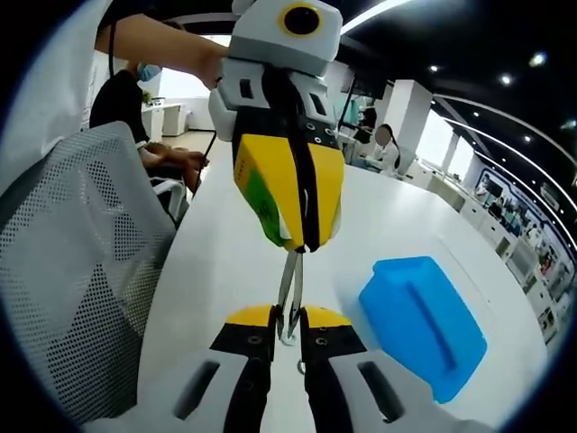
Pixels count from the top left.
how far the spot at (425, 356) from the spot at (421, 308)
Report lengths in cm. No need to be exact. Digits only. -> 8
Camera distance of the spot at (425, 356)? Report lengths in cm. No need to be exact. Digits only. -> 13
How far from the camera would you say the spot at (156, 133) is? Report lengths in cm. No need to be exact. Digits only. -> 242
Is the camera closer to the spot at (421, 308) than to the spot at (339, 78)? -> Yes
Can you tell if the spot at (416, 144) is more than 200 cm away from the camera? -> Yes
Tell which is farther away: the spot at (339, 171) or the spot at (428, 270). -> spot at (428, 270)
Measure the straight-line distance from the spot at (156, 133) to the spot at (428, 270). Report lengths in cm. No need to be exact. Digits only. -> 368
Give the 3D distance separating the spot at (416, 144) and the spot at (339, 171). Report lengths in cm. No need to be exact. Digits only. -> 483
